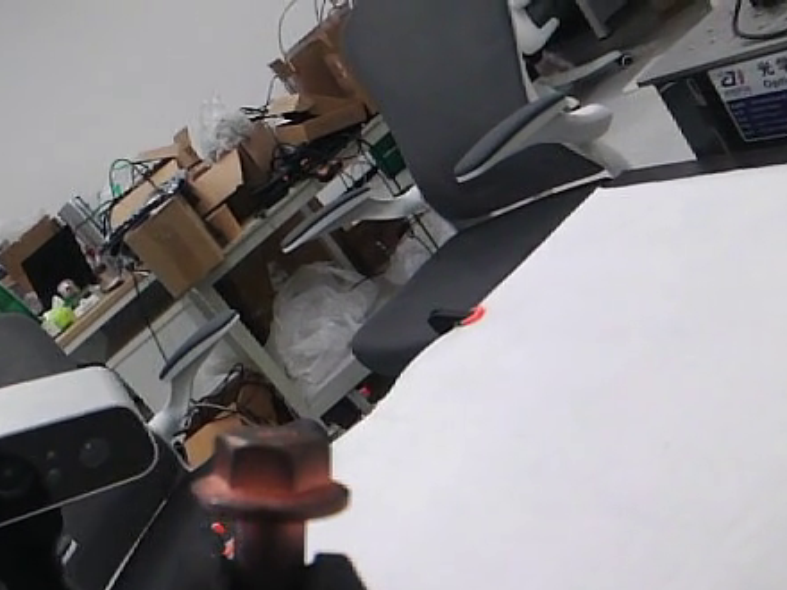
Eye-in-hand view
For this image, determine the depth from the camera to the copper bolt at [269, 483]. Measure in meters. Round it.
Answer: 0.1
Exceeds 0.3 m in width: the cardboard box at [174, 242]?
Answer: no
